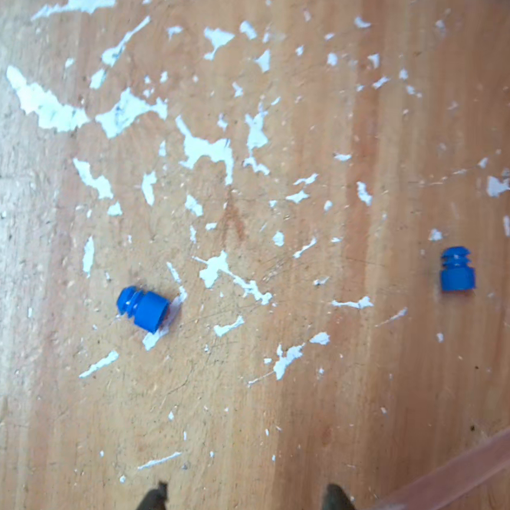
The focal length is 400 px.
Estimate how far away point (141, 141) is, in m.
0.185
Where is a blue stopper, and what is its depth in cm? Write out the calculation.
Pixel: (141, 304)
Edges: (119, 296), (163, 318)
Size in pixels = sqrt((163 - 119)^2 + (318 - 296)^2) = 49 px
Actual size: about 2.1 cm
Distance from the camera = focal length * actual size / size in pixels = 400 * 2.1 / 49 = 17.1 cm
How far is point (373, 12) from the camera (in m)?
0.202
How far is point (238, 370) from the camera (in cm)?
19.4
